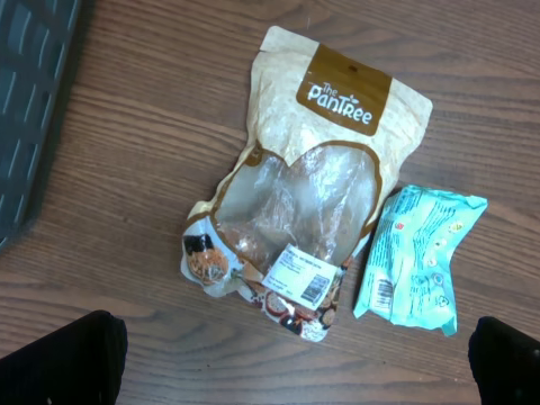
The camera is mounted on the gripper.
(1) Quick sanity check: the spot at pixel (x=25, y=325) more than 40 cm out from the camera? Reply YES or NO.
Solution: NO.
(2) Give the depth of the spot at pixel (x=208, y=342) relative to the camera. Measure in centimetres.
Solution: 30.8 cm.
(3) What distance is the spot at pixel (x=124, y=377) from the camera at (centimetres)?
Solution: 30.7 cm.
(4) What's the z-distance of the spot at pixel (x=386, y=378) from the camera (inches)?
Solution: 12.2 in.
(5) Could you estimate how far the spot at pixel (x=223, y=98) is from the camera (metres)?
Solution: 0.311 m.
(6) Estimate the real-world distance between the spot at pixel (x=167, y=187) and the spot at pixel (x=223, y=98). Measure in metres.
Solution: 0.088 m.
